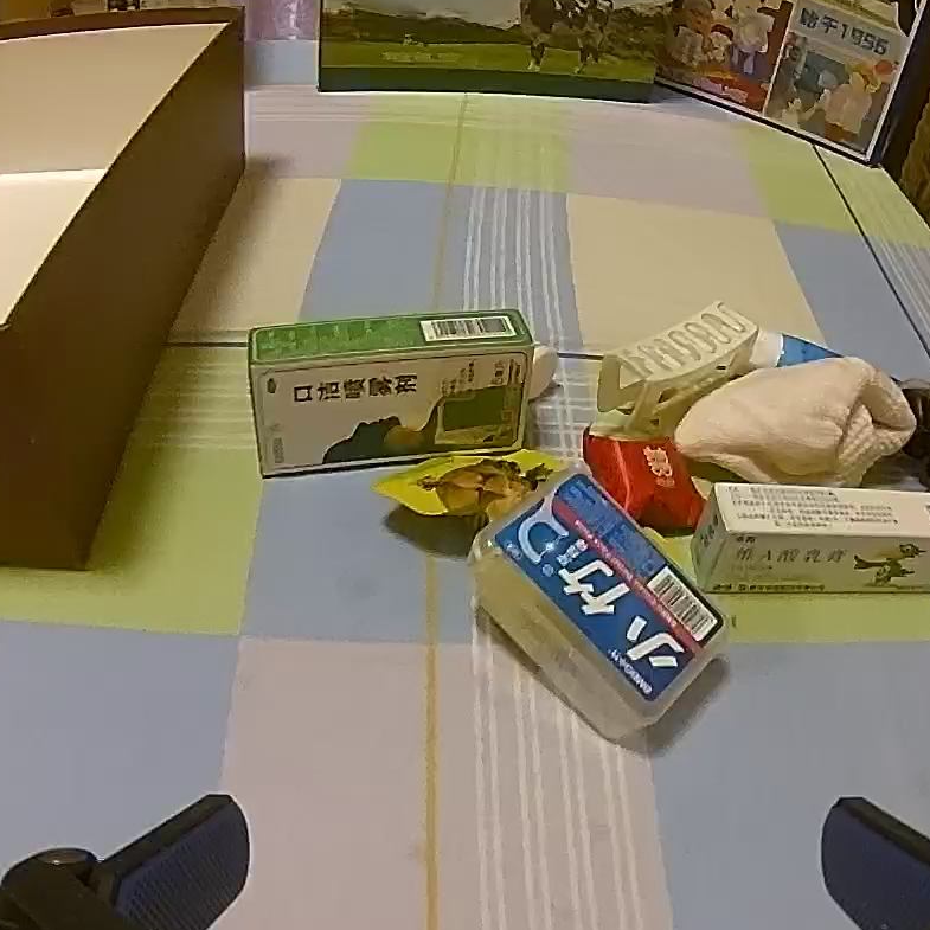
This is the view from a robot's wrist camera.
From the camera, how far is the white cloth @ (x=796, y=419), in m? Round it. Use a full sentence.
The white cloth @ (x=796, y=419) has a depth from the camera of 0.34m.

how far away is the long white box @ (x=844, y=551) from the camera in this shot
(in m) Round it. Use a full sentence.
Measured from the camera, the long white box @ (x=844, y=551) is 0.32m away.

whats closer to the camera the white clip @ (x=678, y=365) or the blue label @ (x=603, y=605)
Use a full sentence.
Depth-wise, of the white clip @ (x=678, y=365) and the blue label @ (x=603, y=605), the nearer is the blue label.

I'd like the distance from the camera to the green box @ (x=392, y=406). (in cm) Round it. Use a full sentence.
The z-distance from the camera to the green box @ (x=392, y=406) is 33cm.

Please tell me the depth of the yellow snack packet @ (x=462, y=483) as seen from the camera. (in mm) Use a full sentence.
Measured from the camera, the yellow snack packet @ (x=462, y=483) is 322mm away.

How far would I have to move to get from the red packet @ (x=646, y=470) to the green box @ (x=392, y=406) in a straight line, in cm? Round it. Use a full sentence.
The actual distance between the red packet @ (x=646, y=470) and the green box @ (x=392, y=406) is close to 10cm.

